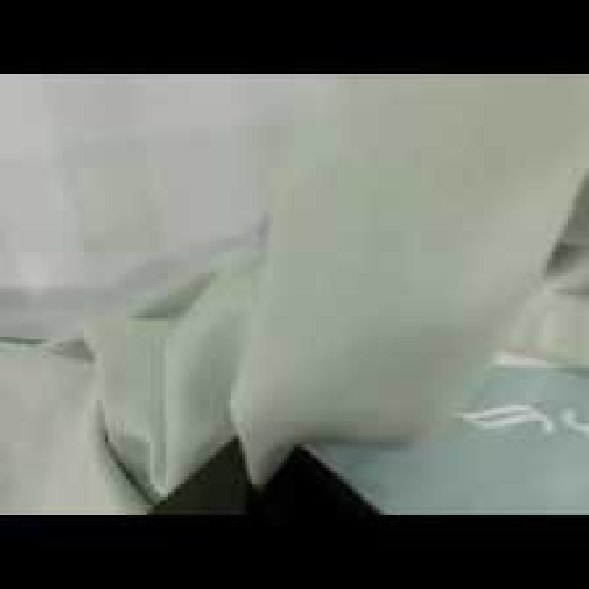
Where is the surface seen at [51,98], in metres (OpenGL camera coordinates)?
(-0.073, 0.082, -0.217)

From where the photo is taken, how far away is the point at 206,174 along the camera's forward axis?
0.20m

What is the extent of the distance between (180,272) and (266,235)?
0.131 ft

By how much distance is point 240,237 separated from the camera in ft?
0.69

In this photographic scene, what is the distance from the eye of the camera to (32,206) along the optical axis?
0.796 ft

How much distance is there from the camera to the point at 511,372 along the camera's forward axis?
0.19 meters

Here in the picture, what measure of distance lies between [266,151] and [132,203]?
58 millimetres

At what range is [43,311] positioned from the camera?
10.47 inches

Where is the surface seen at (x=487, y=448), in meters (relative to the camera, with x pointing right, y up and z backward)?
(0.079, -0.041, -0.206)

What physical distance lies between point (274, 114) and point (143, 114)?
0.158 ft

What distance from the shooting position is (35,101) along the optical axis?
22.0cm

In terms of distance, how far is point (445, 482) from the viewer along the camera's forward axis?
218 millimetres

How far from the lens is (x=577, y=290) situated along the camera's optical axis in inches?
7.13

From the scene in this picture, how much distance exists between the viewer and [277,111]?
0.19 metres

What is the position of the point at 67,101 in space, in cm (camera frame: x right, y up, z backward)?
(-6.7, 8.1, -21.5)

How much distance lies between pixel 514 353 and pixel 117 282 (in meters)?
0.15

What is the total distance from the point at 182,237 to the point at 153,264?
0.72 inches
